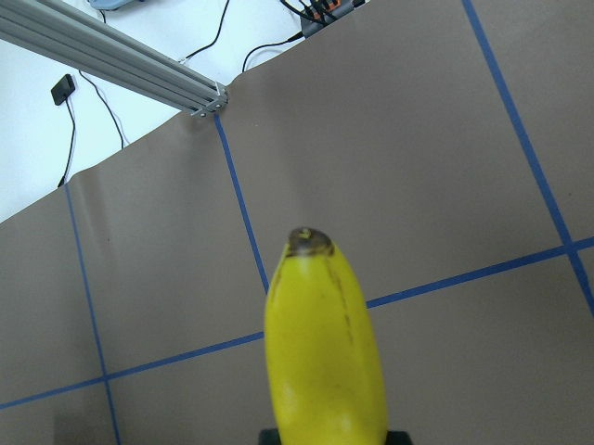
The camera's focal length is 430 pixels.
> Which is the more faraway one, the spot at x=344, y=348 or the spot at x=252, y=244?
The spot at x=252, y=244 is deeper.
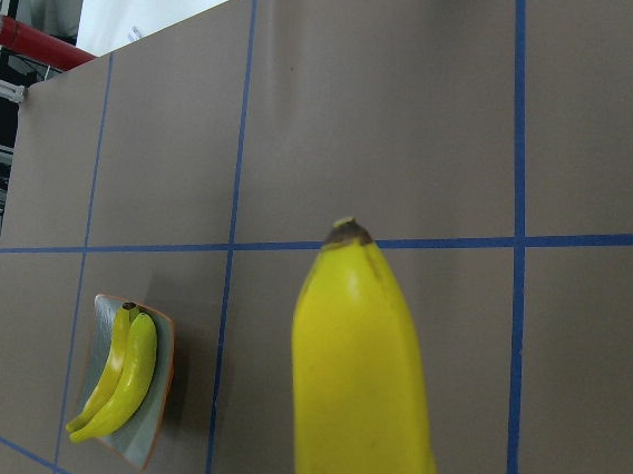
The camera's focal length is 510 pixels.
> Which is the more faraway one, the spot at x=8, y=266 or the spot at x=552, y=391?
The spot at x=8, y=266 is deeper.
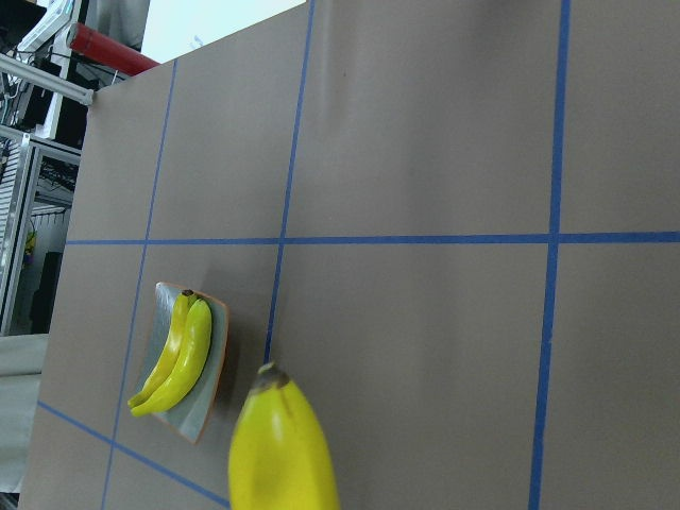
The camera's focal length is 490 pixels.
> Which is the more faraway one, the spot at x=341, y=306 or the spot at x=77, y=411?
The spot at x=77, y=411 is deeper.
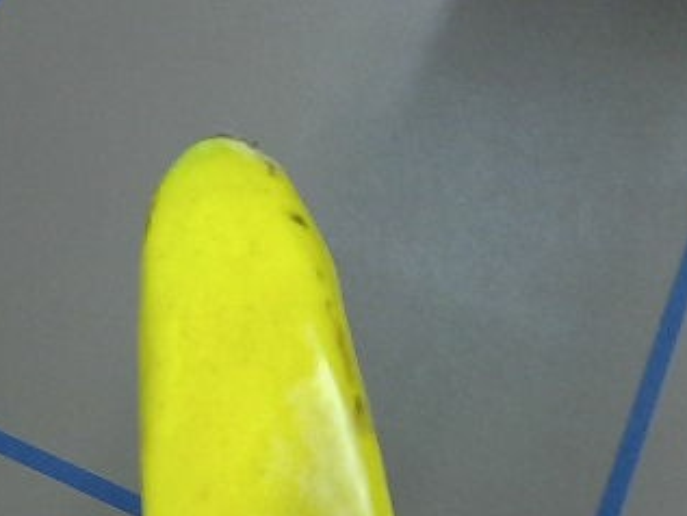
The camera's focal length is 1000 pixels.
> Which is the more faraway one, the spot at x=495, y=501 or the spot at x=167, y=198?
The spot at x=495, y=501 is deeper.
